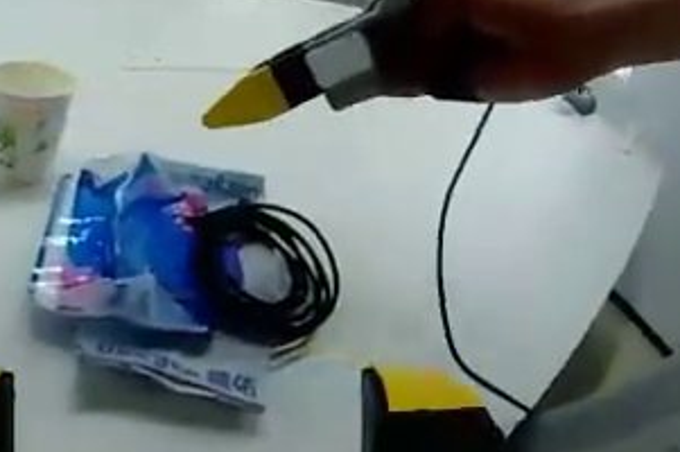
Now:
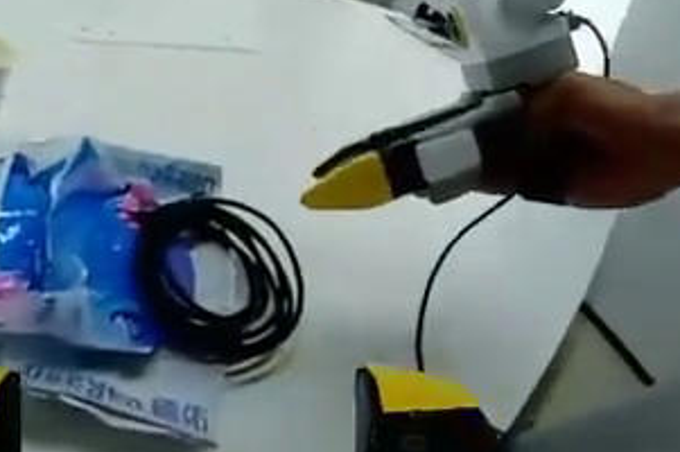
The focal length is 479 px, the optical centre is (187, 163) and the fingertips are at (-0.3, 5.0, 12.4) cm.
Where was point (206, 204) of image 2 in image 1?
[251, 209]
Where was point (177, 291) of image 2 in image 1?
[229, 282]
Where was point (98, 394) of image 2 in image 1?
[162, 365]
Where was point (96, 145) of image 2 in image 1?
[153, 160]
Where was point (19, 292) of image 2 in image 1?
[93, 282]
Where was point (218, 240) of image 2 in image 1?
[262, 240]
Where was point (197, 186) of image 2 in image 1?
[243, 193]
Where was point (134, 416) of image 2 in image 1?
[194, 383]
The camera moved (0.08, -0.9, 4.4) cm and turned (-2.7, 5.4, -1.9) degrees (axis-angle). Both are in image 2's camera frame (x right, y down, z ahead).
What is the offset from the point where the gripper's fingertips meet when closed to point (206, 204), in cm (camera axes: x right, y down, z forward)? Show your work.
Match in image 1: (251, 209)
Lens distortion: small
With the camera's turn undone = (251, 209) rotated by (2.7, -5.4, 1.9) degrees = (204, 187)
Disparity in y = 187 − 204 = -17 px
Pixels from centre = 187 − 163 = 24 px
Depth = (focal length × move down − pixels from centre × move ahead) / disparity = (479 × (-0.9) − 24 × 4.4) / (-17) = (-431.1 − 105.6) / (-17) = -536.7 / (-17) = 31.6 cm
Right of the camera = (x − centre x) × depth / focal length = (206 − 187) × 31.6 / 479 = 1.3 cm
Down from the camera = (y − centre y) × depth / focal length = (204 − 163) × 31.6 / 479 = 2.7 cm
Offset = (right, down, depth) − fingertips = (1.3, 2.7, 31.6) − (-0.3, 5.0, 12.4) = (1.6, -2.3, 19.2) cm
If I closed now, would that point be between the fingertips? no
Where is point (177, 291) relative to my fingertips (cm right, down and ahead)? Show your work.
Match in image 1: (229, 282)
Lens distortion: small
With the camera's turn undone = (229, 282) rotated by (2.7, -5.4, 1.9) degrees = (180, 258)
Disparity in y = 258 − 291 = -33 px
Pixels from centre = 258 − 163 = 95 px
Depth = (focal length × move down − pixels from centre × move ahead) / disparity = (479 × (-0.9) − 95 × 4.4) / (-33) = (-431.1 − 418) / (-33) = -849.1 / (-33) = 25.7 cm
Right of the camera = (x − centre x) × depth / focal length = (177 − 187) × 25.7 / 479 = -0.5 cm
Down from the camera = (y − centre y) × depth / focal length = (291 − 163) × 25.7 / 479 = 6.9 cm
Offset = (right, down, depth) − fingertips = (-0.5, 6.9, 25.7) − (-0.3, 5.0, 12.4) = (-0.2, 1.9, 13.3) cm
If I closed now, would that point be between the fingertips? no
